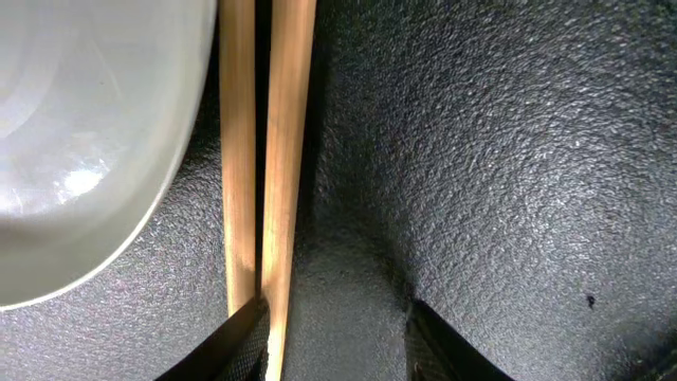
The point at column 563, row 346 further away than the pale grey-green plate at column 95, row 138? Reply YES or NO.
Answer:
YES.
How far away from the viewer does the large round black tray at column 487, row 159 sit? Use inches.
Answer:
Estimated at 3.1 inches.
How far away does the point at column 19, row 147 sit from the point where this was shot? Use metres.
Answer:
That's 0.084 metres.
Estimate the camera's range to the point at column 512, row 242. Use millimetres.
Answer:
Somewhere near 87 millimetres.
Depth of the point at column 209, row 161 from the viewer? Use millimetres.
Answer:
Roughly 83 millimetres.
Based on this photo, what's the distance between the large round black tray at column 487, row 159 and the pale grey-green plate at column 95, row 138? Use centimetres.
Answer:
Close to 9.1 centimetres.
